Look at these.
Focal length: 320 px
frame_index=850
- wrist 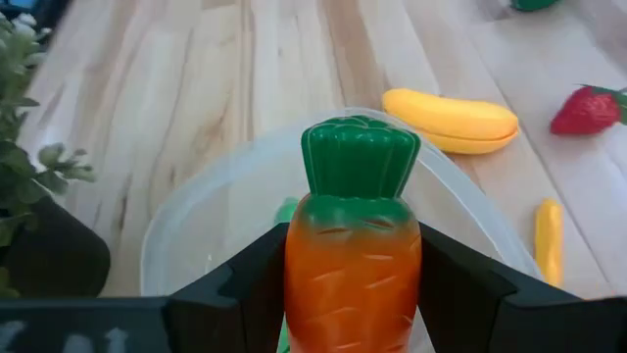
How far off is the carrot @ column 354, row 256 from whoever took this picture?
Approximately 77 mm

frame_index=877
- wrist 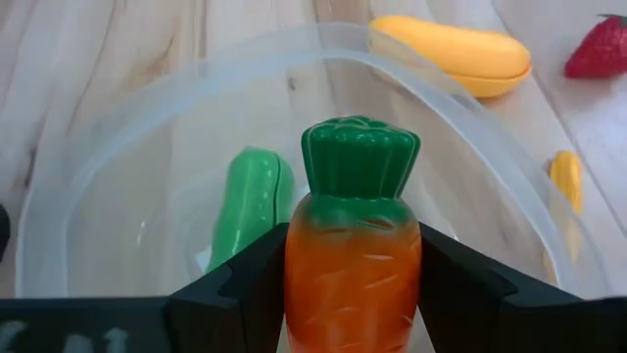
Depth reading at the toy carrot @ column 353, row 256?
Approximately 79 mm

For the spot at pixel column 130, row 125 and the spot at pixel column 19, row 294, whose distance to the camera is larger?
The spot at pixel column 130, row 125

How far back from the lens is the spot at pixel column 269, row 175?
Approximately 139 mm

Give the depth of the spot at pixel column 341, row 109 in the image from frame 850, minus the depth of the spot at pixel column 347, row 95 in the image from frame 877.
70 mm

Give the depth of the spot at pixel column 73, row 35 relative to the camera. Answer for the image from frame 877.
Approximately 233 mm

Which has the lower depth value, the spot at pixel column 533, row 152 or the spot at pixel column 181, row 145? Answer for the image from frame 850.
The spot at pixel column 533, row 152

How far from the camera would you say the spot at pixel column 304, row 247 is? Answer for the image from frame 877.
Approximately 82 mm

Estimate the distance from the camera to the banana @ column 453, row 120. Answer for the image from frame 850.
Approximately 210 mm

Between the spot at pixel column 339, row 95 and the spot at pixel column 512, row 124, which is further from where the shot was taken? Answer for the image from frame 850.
The spot at pixel column 339, row 95

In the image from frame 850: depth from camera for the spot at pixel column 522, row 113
Approximately 241 mm

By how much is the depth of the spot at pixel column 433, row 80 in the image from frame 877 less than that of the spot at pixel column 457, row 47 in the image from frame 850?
92 mm

